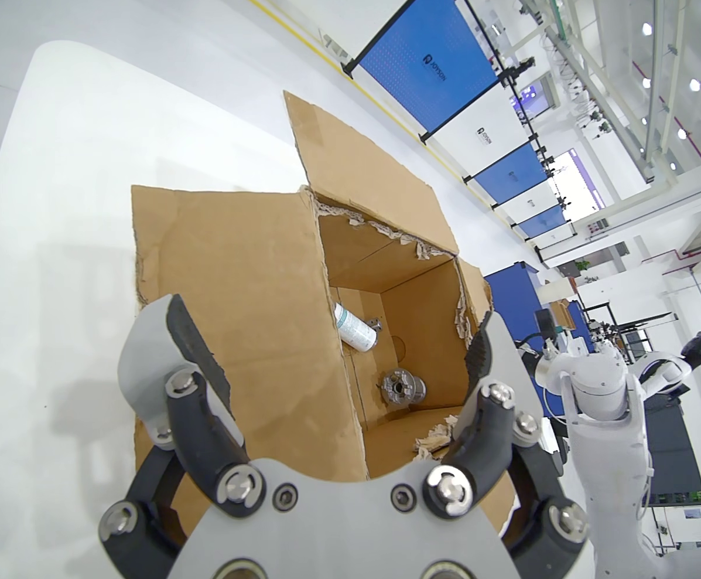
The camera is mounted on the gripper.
**Question:** quick q: the point at x=147, y=91 farther from cam than the point at x=125, y=231?
**Answer:** Yes.

**Question:** Depth reading at the point at x=537, y=228 in millimeters? Leave out the unit.
**Answer:** 5623

**Question:** is the camera less than 100 millimeters away from the point at x=185, y=459
**Answer:** Yes.

**Question:** How much extra depth does the point at x=409, y=139 have over the point at x=417, y=520 in millimeters? Leave out the unit.
**Answer:** 3344

